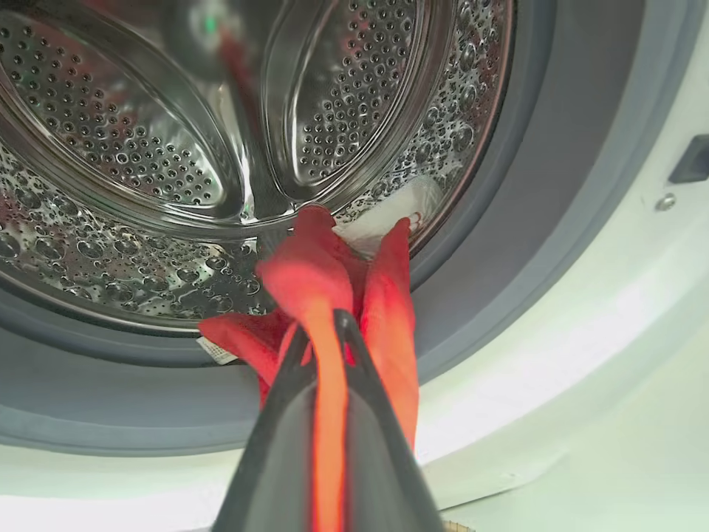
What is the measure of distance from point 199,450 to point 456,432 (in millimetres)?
154

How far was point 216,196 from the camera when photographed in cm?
46.2

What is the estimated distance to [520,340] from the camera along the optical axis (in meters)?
0.19

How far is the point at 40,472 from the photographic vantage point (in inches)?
6.28

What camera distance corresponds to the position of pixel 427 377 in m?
0.20

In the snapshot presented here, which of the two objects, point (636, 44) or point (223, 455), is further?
point (223, 455)

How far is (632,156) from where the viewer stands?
121 mm

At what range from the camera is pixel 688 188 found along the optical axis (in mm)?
142

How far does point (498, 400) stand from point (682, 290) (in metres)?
0.10

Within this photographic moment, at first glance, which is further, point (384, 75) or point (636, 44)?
point (384, 75)

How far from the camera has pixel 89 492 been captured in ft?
0.58

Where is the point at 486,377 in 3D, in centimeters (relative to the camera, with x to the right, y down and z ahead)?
(7.5, 6.4, 20.6)

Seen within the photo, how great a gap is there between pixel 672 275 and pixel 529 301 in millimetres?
62

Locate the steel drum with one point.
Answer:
[83, 147]

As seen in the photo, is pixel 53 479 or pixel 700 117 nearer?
pixel 700 117

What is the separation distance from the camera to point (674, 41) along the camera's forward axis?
9.4 centimetres

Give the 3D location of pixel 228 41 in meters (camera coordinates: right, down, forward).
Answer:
(-0.123, -0.219, 0.351)

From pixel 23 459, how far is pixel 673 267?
0.31m
